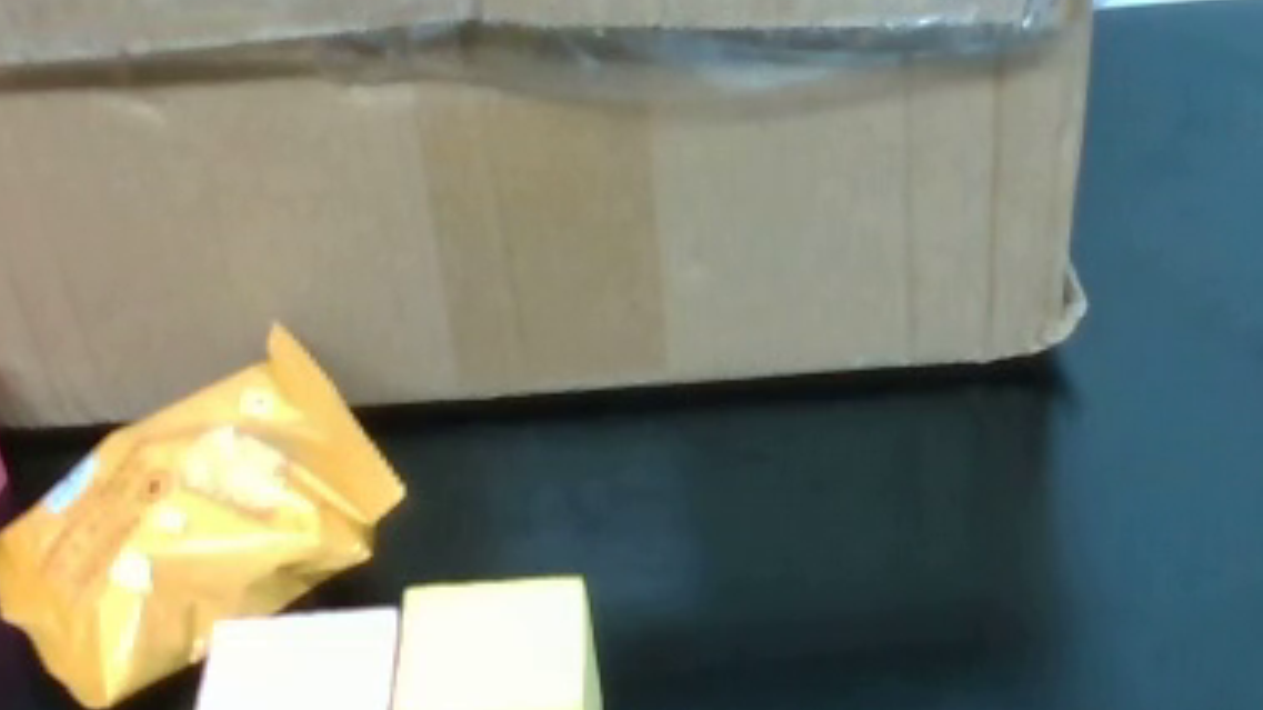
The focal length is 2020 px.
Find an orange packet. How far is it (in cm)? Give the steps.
Position in the image: (184, 518)
Edge pixels: (27, 637), (355, 420)
Apparent span = sqrt((355 - 27)^2 + (637 - 420)^2) = 393 px
True span ≈ 8.3 cm
Depth = focal length * true span / apparent span = 2020 * 8.3 / 393 = 42.7 cm
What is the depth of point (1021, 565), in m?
0.453
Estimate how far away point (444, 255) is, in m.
0.469
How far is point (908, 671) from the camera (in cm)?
42.9
